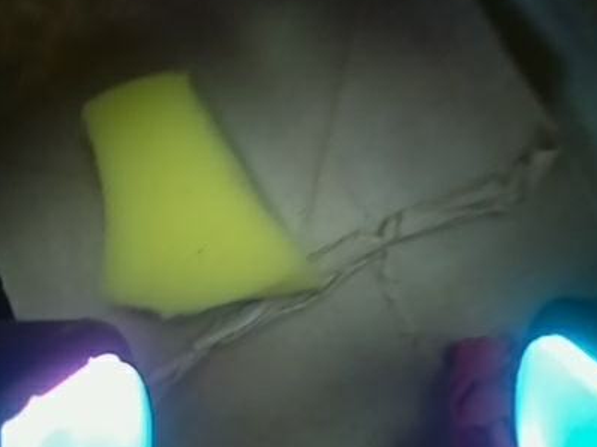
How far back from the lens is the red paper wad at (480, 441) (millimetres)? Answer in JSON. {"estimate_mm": 105}
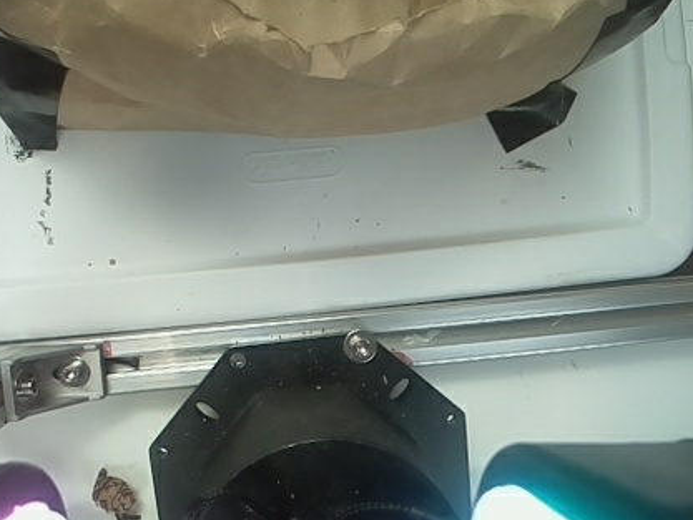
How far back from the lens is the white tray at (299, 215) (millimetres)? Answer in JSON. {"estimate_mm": 267}
